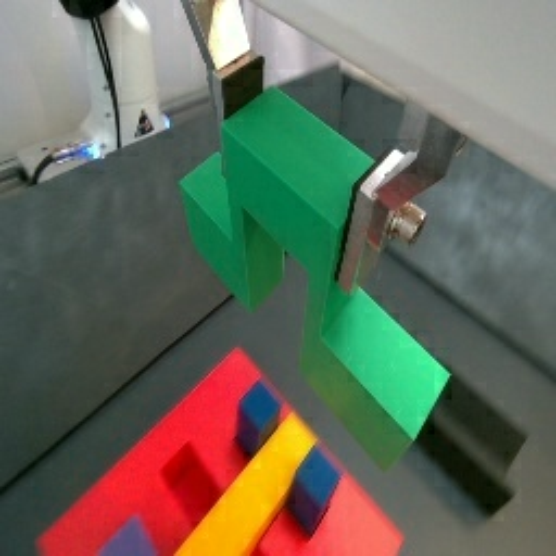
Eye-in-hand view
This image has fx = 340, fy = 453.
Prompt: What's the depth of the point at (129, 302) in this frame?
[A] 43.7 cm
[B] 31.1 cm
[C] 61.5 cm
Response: [A]

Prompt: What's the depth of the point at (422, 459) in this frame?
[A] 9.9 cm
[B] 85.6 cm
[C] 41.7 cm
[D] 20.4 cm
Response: [C]

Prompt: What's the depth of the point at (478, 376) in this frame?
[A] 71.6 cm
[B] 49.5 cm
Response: [B]

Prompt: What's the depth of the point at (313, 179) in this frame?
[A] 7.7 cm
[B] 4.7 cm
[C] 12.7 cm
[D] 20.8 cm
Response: [C]

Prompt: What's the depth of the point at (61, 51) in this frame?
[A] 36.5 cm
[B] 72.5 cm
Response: [B]

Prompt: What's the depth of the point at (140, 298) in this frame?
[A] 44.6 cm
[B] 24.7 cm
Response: [A]

